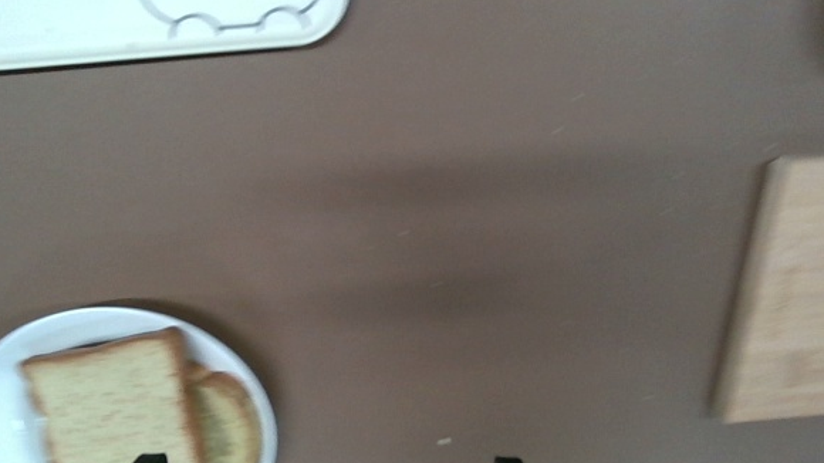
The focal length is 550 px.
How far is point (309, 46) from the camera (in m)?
0.365
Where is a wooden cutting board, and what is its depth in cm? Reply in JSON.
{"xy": [772, 378], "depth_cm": 48.6}
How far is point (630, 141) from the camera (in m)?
0.411
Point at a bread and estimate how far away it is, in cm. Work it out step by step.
Position in the image: (115, 402)
Edge pixels: (48, 453), (195, 422)
Size in pixels = sqrt((195 - 48)^2 + (453 - 422)^2) = 150 px
Physical size: about 9.9 cm
Depth = focal length * physical size / size in pixels = 550 * 9.9 / 150 = 36.3 cm
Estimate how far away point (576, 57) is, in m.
0.386
